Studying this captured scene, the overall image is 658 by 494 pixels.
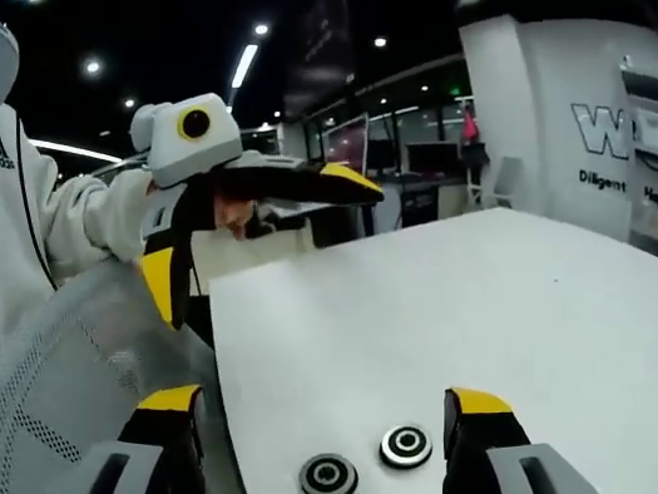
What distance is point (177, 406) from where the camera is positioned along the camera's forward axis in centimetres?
7.9

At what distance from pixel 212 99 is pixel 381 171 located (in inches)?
114.02

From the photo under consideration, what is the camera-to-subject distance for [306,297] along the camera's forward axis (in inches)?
17.78

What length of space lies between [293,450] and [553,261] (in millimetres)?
637

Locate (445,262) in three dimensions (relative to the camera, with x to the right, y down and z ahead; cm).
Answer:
(24.7, 3.1, 52.4)

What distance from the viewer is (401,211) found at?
7.337 ft

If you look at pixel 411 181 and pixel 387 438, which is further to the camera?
pixel 411 181

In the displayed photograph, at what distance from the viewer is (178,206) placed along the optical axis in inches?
6.37

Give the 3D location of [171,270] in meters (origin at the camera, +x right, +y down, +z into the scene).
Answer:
(-0.079, 0.011, 0.116)

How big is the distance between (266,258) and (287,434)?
2920 mm

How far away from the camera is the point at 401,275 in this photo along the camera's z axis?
1.622ft

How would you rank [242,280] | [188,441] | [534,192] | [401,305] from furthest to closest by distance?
[534,192] → [242,280] → [401,305] → [188,441]

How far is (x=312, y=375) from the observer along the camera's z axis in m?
0.274

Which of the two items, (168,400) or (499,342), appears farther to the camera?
(499,342)

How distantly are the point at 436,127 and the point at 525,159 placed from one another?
176.0cm

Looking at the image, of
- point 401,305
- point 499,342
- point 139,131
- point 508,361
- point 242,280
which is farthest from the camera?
point 242,280

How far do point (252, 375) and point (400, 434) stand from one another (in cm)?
18.5

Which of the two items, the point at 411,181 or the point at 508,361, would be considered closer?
the point at 508,361

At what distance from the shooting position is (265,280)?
542 mm

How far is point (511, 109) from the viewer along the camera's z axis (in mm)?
1707

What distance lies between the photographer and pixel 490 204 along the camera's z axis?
2.199m

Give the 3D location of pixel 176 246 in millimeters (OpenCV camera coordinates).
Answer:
(-87, -1, 134)

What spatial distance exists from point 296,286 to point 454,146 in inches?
120.85
